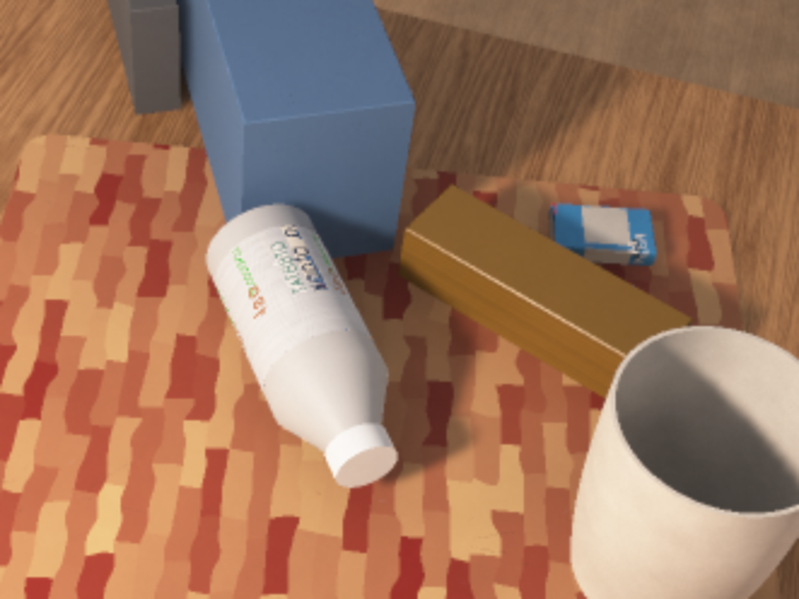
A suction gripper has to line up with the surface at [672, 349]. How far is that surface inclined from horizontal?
~90°

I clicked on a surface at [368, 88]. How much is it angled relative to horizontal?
~0°

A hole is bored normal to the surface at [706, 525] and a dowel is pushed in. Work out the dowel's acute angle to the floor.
~0°

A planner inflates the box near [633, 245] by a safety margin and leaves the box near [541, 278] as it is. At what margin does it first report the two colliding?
~2.0 cm

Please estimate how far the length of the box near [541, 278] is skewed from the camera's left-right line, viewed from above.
~35°

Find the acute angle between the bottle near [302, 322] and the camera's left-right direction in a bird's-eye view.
~66°

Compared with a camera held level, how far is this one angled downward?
~49°

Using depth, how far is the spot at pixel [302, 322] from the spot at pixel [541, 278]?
~13.0 cm

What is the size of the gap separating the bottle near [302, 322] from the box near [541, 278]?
~4.2 cm

